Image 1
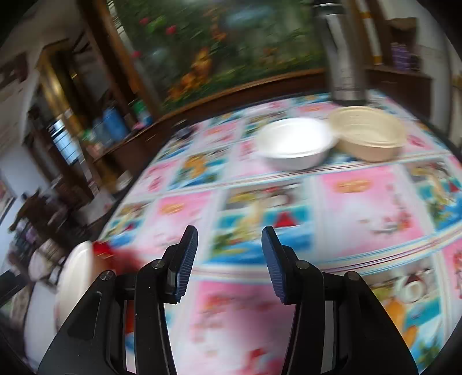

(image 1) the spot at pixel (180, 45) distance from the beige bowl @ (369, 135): 1340 mm.
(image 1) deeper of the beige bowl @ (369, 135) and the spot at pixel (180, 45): The spot at pixel (180, 45).
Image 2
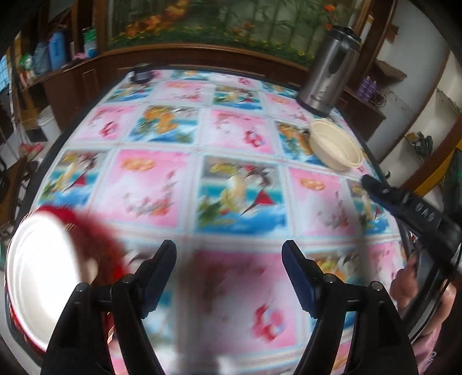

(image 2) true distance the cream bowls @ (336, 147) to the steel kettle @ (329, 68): 216 mm.
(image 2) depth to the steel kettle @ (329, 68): 318 mm.
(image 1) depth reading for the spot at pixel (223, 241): 205 mm.
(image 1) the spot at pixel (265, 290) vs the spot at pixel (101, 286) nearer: The spot at pixel (101, 286).
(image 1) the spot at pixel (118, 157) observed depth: 1513 mm.
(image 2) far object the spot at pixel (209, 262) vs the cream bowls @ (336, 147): The cream bowls @ (336, 147).
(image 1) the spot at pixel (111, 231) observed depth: 317 mm.
